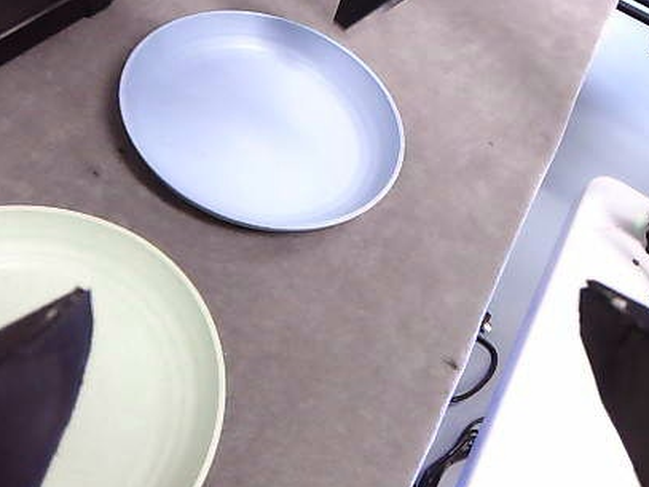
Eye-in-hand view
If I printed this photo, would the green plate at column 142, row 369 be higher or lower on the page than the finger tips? lower
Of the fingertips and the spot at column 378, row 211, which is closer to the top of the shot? the spot at column 378, row 211
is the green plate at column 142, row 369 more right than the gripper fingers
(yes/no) no
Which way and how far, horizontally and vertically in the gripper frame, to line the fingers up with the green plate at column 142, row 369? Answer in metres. left by 0.102 m; down by 0.162 m
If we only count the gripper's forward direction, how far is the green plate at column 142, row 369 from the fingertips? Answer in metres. 0.202 m
